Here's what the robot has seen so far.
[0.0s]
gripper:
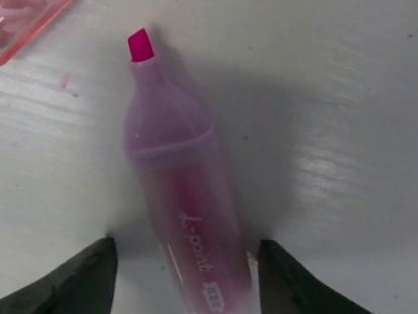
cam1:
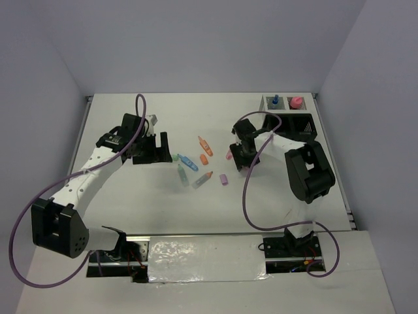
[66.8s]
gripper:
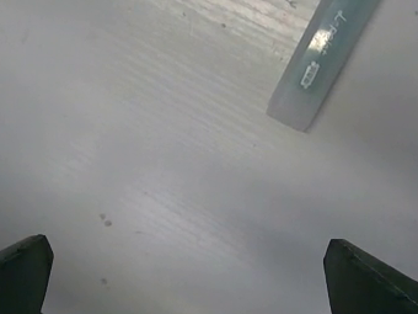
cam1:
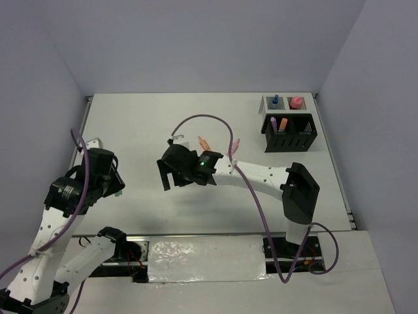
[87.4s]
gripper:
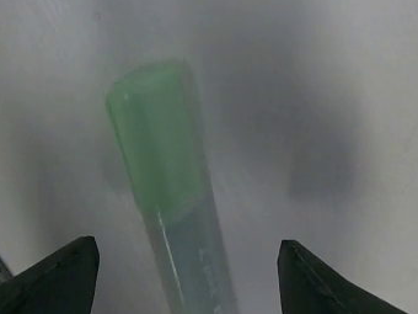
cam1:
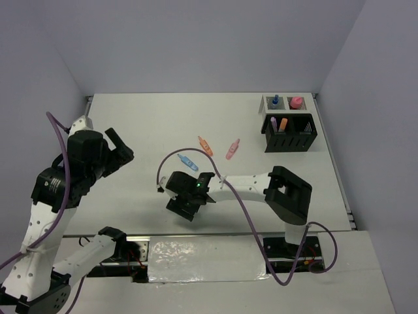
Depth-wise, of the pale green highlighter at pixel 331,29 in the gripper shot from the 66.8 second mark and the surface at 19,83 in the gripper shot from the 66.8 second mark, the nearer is the pale green highlighter at pixel 331,29 in the gripper shot from the 66.8 second mark.
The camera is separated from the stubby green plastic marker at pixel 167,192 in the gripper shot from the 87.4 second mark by 0.164 meters.
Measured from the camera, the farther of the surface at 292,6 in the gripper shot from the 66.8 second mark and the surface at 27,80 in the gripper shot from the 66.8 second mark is the surface at 27,80 in the gripper shot from the 66.8 second mark.
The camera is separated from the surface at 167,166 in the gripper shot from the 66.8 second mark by 0.274 meters.
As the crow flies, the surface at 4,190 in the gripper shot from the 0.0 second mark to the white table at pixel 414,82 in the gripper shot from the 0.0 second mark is 0.113 meters.
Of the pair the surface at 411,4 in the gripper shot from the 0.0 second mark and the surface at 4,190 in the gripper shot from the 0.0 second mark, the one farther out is the surface at 4,190 in the gripper shot from the 0.0 second mark.
